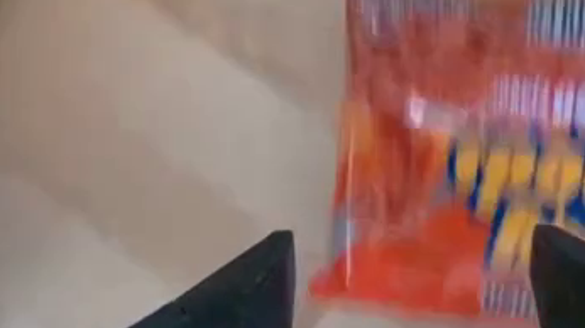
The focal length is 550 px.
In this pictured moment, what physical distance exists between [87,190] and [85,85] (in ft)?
0.145

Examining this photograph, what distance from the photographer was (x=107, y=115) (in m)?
0.240

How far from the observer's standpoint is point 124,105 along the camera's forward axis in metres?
0.237

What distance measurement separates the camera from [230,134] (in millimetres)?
222

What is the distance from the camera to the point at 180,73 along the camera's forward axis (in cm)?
22.7

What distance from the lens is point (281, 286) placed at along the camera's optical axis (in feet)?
0.290

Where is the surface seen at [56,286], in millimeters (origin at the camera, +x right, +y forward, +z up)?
(-102, 254, -54)

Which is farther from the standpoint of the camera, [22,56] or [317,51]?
[22,56]

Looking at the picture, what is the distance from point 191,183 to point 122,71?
5.4 centimetres

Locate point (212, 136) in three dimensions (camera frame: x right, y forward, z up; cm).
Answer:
(-3.1, 22.5, 1.1)

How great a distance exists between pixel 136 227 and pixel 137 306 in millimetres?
34

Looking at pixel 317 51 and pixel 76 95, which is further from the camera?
pixel 76 95

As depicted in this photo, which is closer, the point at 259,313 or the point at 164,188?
the point at 259,313

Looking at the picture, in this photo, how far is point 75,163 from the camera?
247mm

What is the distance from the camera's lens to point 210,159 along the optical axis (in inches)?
8.89

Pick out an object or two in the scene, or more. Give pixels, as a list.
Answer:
- loose red noodle packet (563, 147)

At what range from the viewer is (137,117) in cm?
23.5

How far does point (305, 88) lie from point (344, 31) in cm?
2.6
